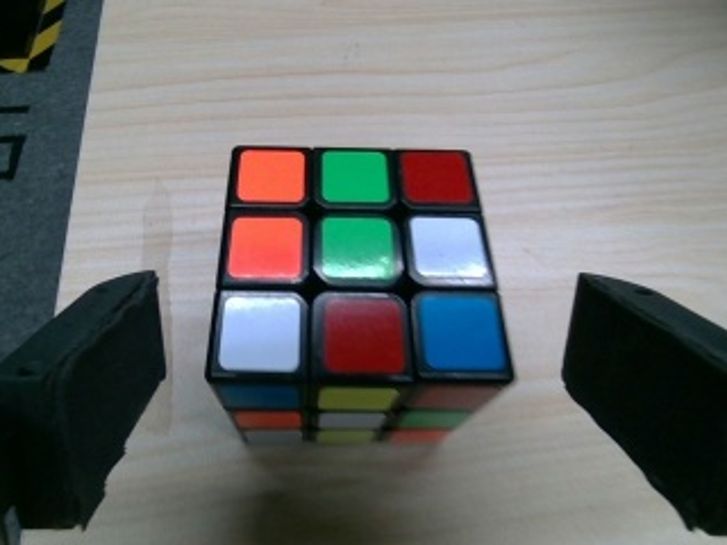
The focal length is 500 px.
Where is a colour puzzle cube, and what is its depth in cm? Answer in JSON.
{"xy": [357, 357], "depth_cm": 8.9}
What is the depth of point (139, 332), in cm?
8.5
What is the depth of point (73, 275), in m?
0.161
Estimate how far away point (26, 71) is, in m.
1.123
